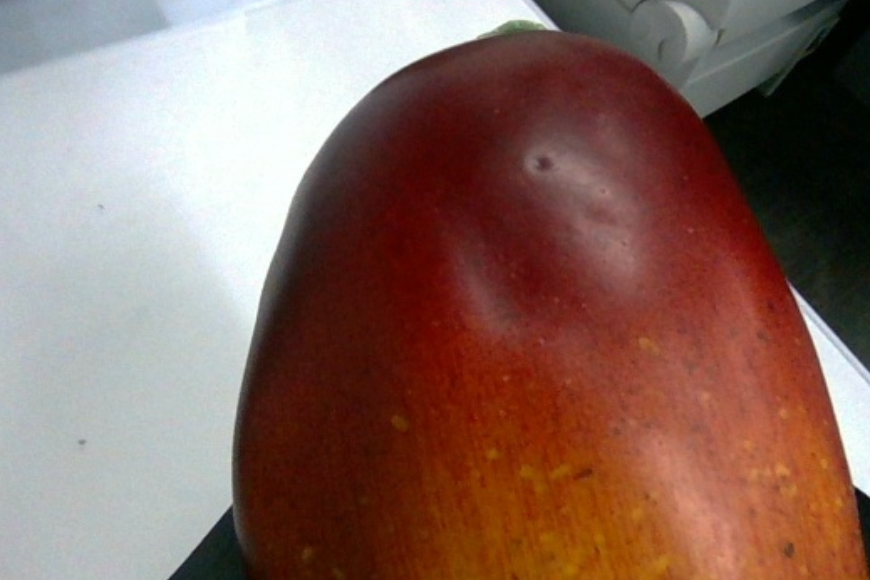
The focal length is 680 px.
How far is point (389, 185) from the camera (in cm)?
7.1
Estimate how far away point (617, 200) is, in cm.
6.8
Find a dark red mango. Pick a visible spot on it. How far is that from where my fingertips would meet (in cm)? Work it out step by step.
Where the fingertips would meet: at (524, 416), depth ≈ 10.0 cm
Dark red mango: at (538, 419), depth ≈ 6.1 cm
Ahead = object depth - fingertip depth = 6.1 - 10.0 = -3.9 cm
Right of the fingertips ≈ -0.2 cm
Down from the fingertips ≈ -0.9 cm
Straight-line distance = √(ahead² + right² + down²) = √((-3.9)² + (-0.2)² + (-0.9)²) = 4.0 cm
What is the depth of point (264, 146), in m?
0.226
